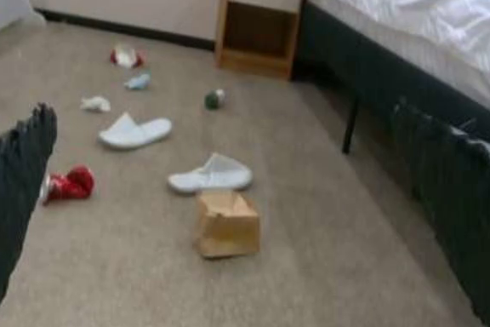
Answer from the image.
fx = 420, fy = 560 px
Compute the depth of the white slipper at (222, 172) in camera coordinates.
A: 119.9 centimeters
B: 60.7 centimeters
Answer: A
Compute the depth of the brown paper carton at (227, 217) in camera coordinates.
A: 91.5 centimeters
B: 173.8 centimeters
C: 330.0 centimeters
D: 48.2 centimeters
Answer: A
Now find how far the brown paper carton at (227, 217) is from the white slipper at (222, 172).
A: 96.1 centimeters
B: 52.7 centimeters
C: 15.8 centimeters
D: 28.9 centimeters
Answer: D
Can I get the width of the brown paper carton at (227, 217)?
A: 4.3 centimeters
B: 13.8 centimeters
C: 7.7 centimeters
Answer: B
